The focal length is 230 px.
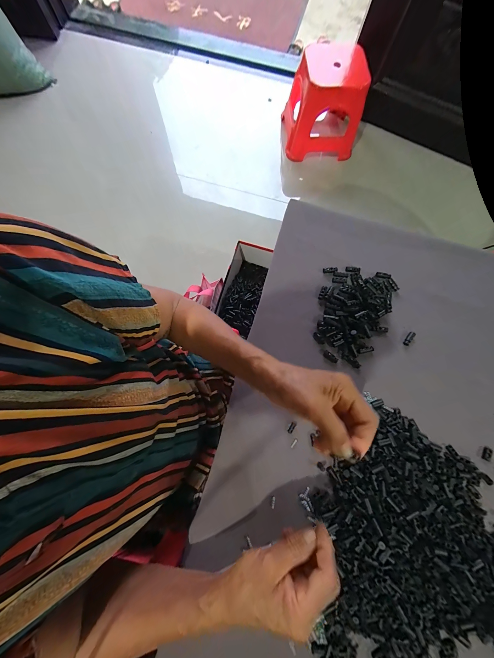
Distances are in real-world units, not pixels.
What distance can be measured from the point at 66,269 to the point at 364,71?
61.09 inches

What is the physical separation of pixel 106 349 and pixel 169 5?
2481mm

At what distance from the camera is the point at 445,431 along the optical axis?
35.5 cm

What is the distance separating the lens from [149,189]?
1641 mm

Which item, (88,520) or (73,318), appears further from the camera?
(88,520)

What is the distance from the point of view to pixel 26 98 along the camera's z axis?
125.9cm

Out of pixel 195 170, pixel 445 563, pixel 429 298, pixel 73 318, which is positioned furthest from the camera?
pixel 195 170

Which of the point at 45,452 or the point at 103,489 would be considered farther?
the point at 103,489

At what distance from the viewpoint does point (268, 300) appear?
0.398 metres

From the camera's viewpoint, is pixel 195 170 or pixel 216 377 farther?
pixel 195 170

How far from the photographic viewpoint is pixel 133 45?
4.549 ft

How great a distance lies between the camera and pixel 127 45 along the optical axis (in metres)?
1.398

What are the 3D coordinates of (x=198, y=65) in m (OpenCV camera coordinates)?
(-0.276, -1.507, 1.310)

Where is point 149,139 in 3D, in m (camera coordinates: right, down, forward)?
(-0.569, -1.107, 1.341)

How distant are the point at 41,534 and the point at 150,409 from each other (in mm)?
113

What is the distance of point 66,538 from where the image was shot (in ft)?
0.610

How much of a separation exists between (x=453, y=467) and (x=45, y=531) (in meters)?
0.472

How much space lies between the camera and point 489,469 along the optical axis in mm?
343

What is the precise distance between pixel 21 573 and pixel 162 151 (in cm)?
178.7

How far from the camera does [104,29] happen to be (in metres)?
1.421

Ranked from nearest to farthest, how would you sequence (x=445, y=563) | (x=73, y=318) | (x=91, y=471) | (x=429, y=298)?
(x=73, y=318), (x=91, y=471), (x=445, y=563), (x=429, y=298)

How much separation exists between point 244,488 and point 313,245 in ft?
1.326

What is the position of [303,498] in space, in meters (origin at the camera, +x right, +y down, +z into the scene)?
(0.081, 0.242, 0.327)
